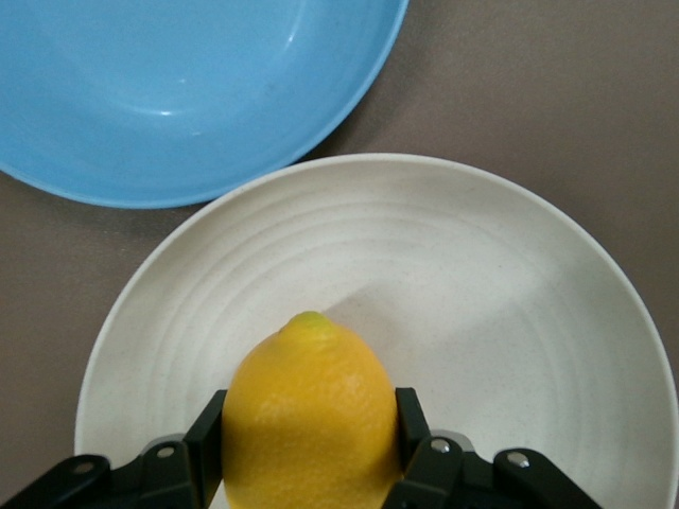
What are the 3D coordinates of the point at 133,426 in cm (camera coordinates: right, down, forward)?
(-8.2, 6.7, 16.0)

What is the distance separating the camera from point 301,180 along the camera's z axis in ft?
0.469

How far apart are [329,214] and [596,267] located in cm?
9.9

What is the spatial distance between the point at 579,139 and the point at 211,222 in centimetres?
15.6

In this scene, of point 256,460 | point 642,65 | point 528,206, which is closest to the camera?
point 256,460

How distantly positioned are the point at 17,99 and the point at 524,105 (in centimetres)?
20.2

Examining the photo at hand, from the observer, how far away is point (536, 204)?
143 millimetres

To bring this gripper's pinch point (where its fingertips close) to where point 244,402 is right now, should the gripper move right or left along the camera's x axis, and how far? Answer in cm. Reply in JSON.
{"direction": "left", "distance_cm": 1.9}

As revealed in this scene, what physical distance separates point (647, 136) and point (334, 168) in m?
0.140

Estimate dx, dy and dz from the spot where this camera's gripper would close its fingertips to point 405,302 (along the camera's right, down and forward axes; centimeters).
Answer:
(3.7, -4.1, 0.3)

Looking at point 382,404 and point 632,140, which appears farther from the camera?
point 632,140

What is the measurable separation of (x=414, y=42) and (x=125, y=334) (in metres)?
0.162

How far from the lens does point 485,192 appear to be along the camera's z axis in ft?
0.482

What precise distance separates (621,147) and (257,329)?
0.173 metres

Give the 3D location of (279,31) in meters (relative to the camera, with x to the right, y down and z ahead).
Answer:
(-0.025, -0.091, 0.165)

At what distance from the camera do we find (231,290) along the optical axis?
0.534 ft

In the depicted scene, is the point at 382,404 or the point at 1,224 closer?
the point at 382,404

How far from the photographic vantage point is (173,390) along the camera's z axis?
16.5 centimetres

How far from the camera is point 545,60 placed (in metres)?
0.173

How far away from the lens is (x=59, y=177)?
14.5 centimetres

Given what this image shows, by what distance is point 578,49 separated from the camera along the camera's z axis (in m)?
0.172

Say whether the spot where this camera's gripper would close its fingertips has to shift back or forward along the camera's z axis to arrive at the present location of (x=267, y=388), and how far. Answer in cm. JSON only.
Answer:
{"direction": "back", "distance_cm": 4.0}

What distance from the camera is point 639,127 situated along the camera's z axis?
0.175 metres

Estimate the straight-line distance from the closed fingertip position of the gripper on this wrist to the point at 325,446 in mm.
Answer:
48

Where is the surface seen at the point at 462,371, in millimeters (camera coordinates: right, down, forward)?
(49, 48, 169)

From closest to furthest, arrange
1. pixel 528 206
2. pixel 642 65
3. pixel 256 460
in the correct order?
1. pixel 256 460
2. pixel 528 206
3. pixel 642 65

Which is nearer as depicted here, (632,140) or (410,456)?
(410,456)
